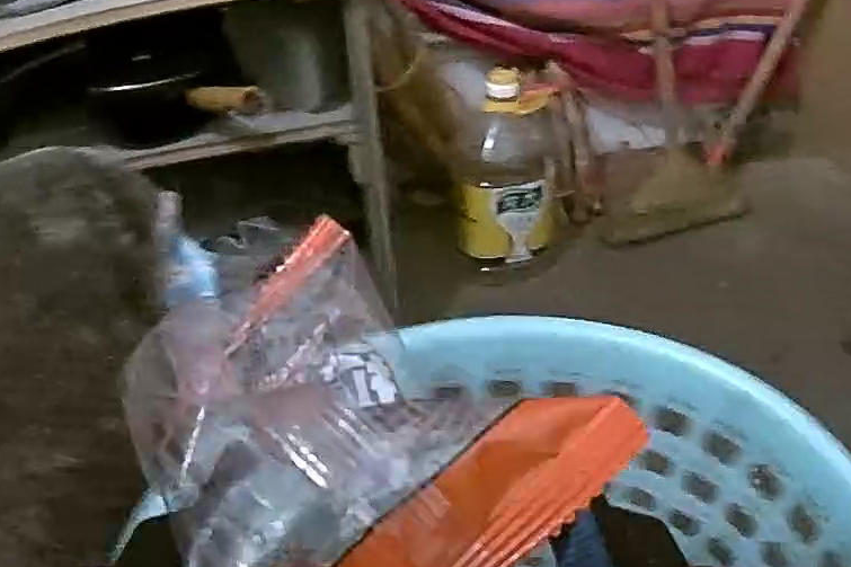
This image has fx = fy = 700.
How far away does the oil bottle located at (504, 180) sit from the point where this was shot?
42 inches
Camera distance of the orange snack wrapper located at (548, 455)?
4 inches
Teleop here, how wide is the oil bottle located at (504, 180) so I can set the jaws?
6 inches
